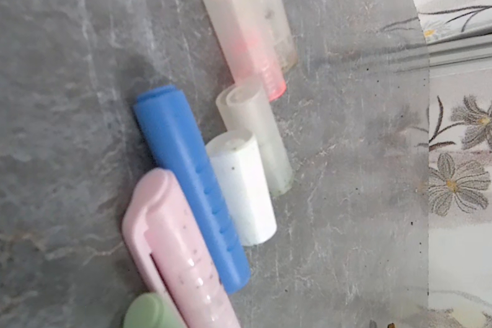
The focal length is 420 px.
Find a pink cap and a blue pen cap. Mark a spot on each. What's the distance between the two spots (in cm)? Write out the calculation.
Pink cap: pixel (162, 236), depth ≈ 9.3 cm
Blue pen cap: pixel (166, 122), depth ≈ 9.3 cm
Offset in the image plane ≈ 2.4 cm
Depth offset = 9.3 - 9.3 = 0.0 cm
Straight-line distance = √(offset in the image plane² + depth offset²) = √(2.4² + 0.0²) = 2.4 cm
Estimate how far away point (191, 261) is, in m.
0.098
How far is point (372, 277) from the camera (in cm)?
30.8
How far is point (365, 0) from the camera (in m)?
0.292
